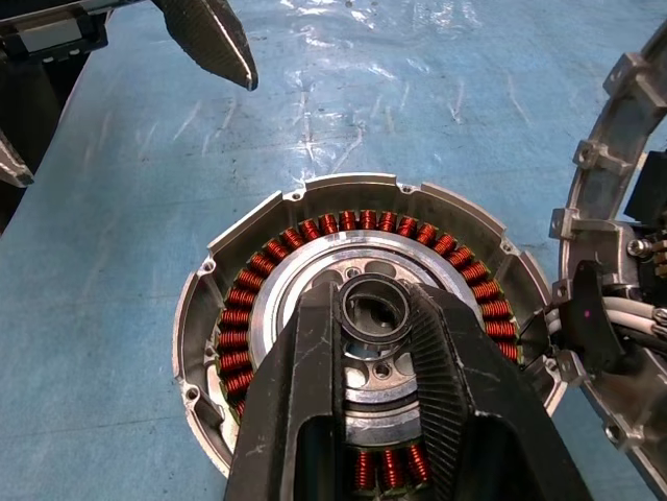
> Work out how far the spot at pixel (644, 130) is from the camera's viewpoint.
about 82 mm
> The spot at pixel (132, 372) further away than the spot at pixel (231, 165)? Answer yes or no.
no
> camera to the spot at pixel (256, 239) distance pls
about 120 mm
